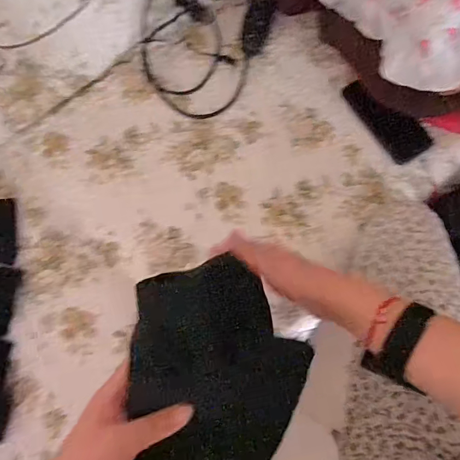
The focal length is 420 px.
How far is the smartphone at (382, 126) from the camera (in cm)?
68.3
